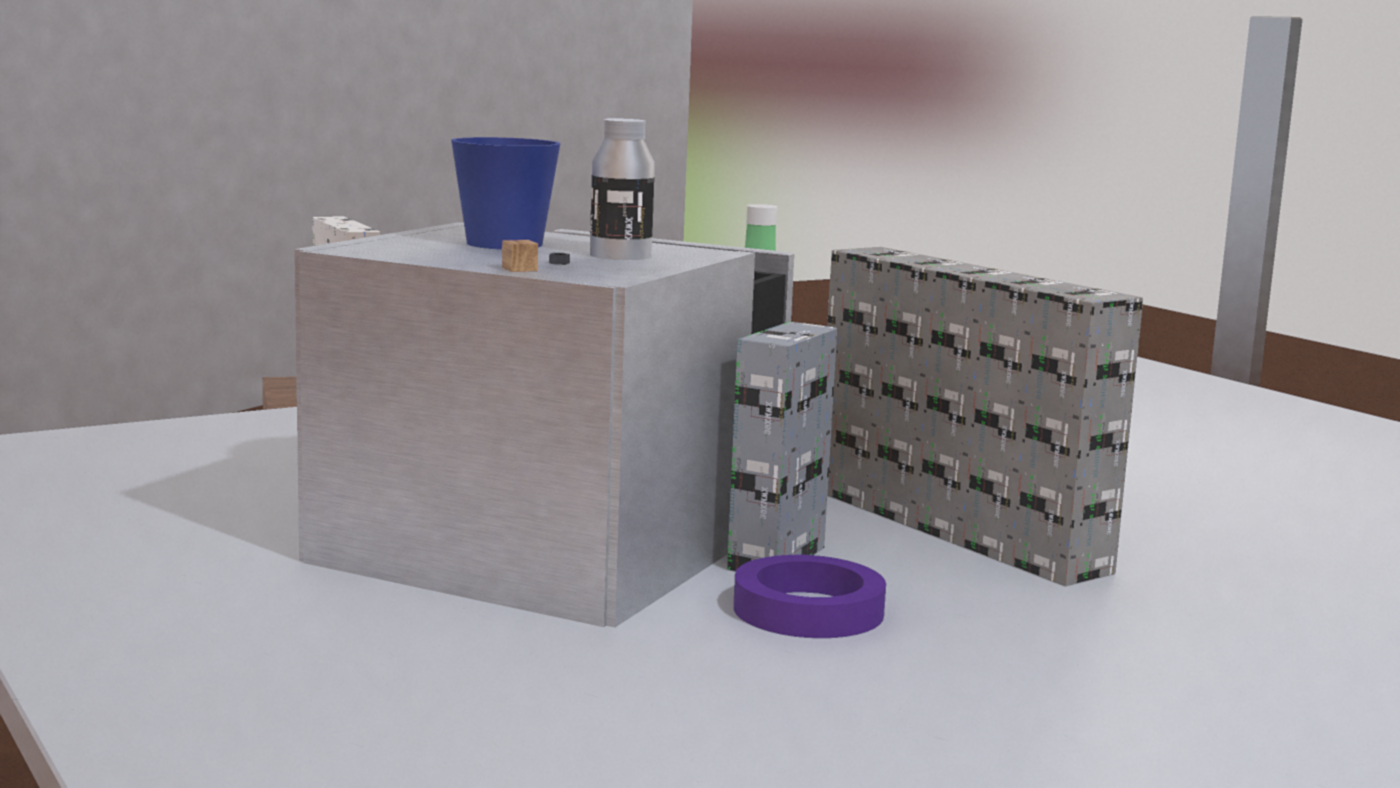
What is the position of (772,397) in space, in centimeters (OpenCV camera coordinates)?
(5.3, 0.3, 120.4)

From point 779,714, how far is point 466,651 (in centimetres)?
21.6

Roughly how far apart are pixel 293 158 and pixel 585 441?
3.597 m

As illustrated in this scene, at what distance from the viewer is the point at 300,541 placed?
48.37 inches

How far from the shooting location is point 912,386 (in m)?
1.354

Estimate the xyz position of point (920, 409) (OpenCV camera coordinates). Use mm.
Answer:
(181, 13, 1350)

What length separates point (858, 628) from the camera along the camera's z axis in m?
1.127

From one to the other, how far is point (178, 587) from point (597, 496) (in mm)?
314

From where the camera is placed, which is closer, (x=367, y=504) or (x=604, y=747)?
(x=604, y=747)

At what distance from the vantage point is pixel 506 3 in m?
5.244

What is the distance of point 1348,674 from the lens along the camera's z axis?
3.583 ft

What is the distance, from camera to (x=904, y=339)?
4.450ft

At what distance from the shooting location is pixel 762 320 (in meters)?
1.348

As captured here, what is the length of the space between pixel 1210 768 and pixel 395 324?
606 mm

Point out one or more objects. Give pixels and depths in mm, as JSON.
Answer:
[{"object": "block", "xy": [520, 256], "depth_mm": 1119}, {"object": "box", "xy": [781, 442], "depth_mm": 1208}]

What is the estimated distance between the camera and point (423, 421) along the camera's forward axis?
1156 mm

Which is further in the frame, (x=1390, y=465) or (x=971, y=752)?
(x=1390, y=465)

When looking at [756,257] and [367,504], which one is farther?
[756,257]
